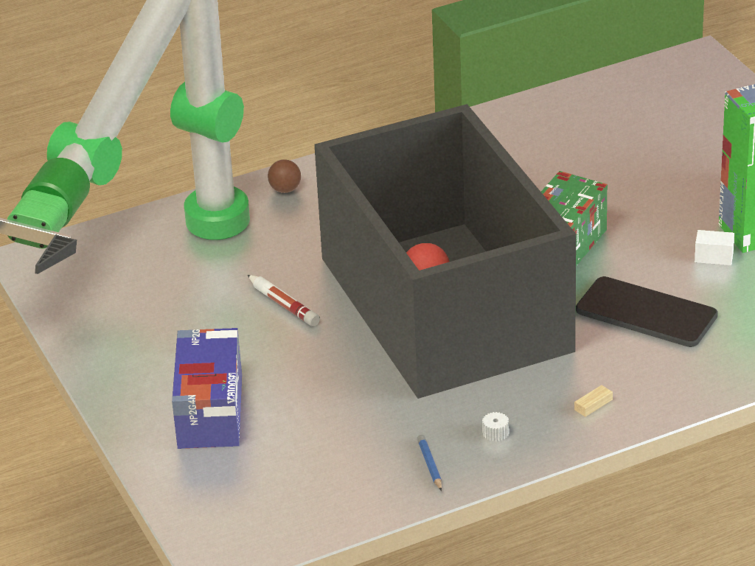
Pick the nearer of the pencil at (430, 460) and the surface at (457, 102).
The pencil at (430, 460).
How much distance separates the camera from the surface at (235, 188) in metres?
About 3.15 m.
is the box at (207, 388) closer than 4 m to the camera
Yes.
What's the straight distance from the box at (207, 388) over to the pencil at (430, 460) in metres?
About 0.26 m.
Estimate the camera's range to the block at (593, 400). In metres, please.
About 2.82 m.
